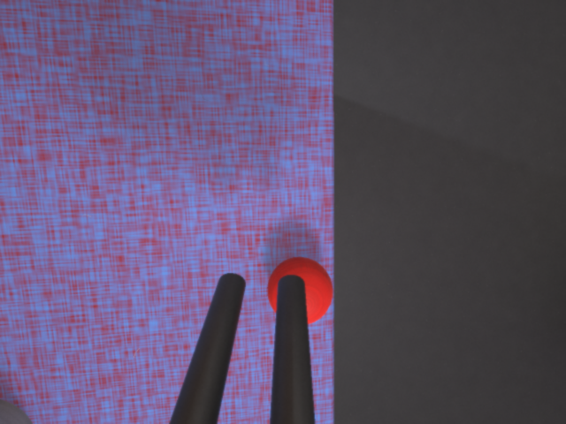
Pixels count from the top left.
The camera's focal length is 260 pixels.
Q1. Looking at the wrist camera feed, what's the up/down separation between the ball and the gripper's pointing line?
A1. 20 mm down.

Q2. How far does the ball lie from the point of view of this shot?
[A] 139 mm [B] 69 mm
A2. A

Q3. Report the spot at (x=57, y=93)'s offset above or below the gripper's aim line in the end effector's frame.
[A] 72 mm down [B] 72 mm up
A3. B

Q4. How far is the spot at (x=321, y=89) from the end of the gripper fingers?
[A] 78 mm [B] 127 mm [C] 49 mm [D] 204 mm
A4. B

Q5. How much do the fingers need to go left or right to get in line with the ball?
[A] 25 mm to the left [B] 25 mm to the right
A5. B

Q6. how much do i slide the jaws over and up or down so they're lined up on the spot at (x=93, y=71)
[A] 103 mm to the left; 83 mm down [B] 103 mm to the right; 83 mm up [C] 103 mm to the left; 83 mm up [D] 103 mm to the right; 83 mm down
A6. C

